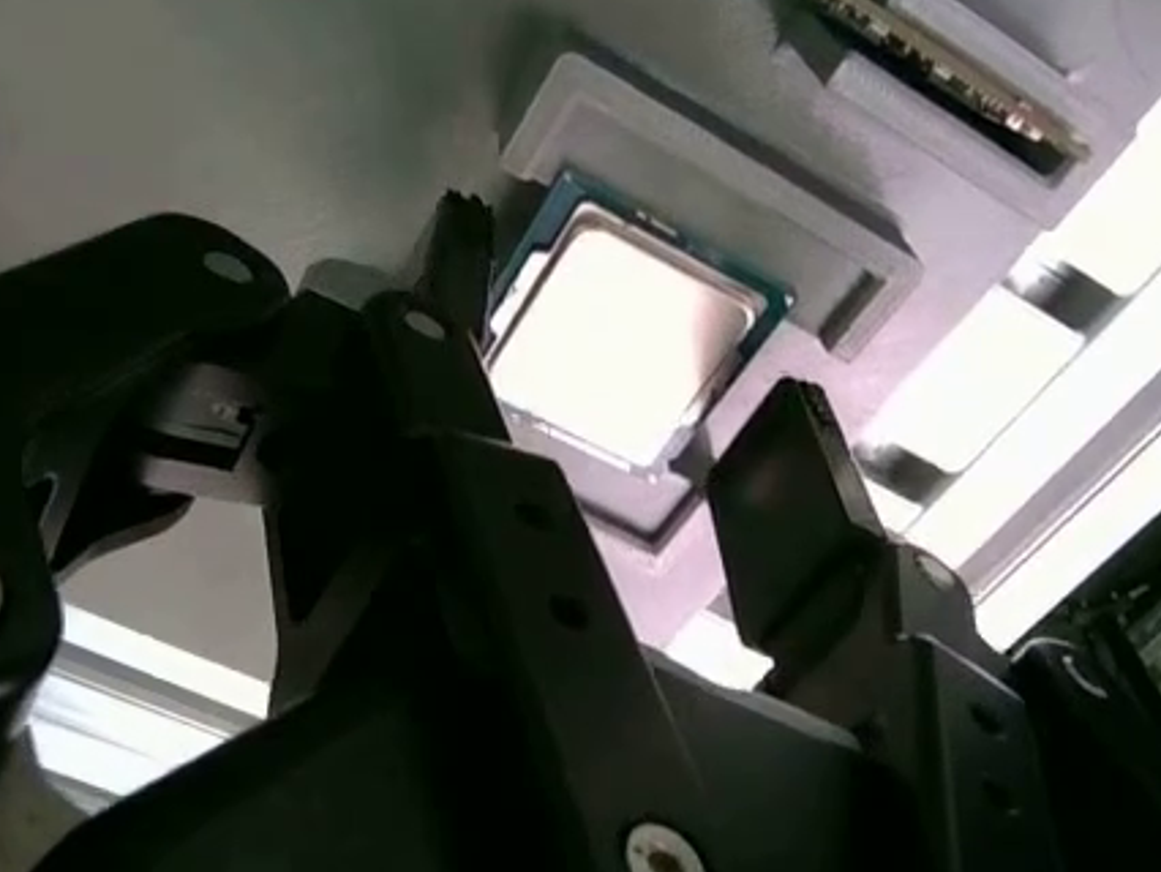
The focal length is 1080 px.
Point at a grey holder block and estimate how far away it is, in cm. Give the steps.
Location: (595, 118)
Opposite edges: (526, 95), (899, 304)
Span in the image = sqrt((899 - 526)^2 + (304 - 95)^2) = 428 px
Real span: about 5.9 cm
Distance = focal length * real span / span in the image = 1080 * 5.9 / 428 = 14.9 cm
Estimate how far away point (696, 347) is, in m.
0.151
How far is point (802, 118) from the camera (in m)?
0.146
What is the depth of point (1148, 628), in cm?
121.5
